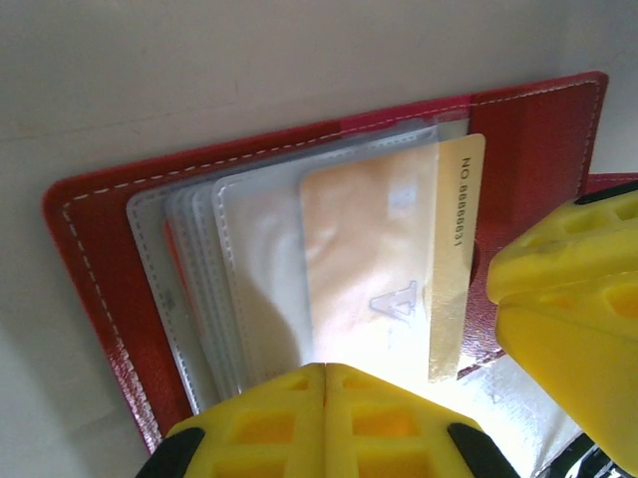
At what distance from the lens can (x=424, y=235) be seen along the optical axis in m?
0.10

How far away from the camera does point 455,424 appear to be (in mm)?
63

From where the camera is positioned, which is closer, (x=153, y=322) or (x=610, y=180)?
(x=153, y=322)

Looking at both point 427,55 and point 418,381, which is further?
point 418,381

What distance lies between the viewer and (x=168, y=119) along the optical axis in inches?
2.76

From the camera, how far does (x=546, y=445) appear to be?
263 mm

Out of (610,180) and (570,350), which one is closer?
(570,350)

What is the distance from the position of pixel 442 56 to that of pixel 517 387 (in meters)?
0.17

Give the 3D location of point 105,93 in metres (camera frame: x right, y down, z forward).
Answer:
(-0.035, -0.024, 0.064)

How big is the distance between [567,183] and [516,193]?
2.9cm

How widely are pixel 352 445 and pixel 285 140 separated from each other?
5.8cm

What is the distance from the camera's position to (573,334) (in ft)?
0.27

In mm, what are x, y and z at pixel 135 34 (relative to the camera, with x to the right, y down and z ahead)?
(-30, -33, 63)

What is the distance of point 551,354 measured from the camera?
87 millimetres

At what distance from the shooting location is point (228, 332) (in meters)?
0.08

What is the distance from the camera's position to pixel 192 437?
0.201ft

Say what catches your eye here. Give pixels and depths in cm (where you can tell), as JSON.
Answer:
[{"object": "card holder", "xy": [100, 259], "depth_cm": 6.9}, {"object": "clear sleeves", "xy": [254, 259]}]

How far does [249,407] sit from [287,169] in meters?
0.04
